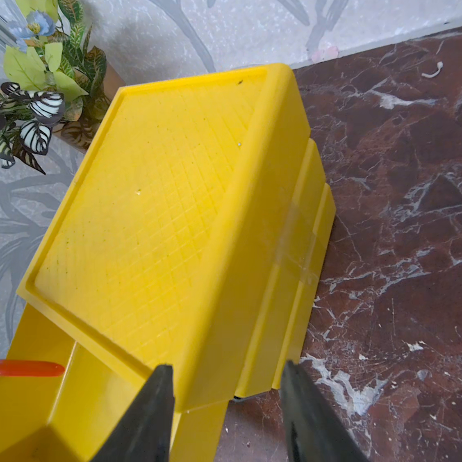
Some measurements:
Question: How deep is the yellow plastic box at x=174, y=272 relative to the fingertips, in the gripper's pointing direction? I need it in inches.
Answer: 2.8 inches

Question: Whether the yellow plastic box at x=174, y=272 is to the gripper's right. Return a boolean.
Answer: false

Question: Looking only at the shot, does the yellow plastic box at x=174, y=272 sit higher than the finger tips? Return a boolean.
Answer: true

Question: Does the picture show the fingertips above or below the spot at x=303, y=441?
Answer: above

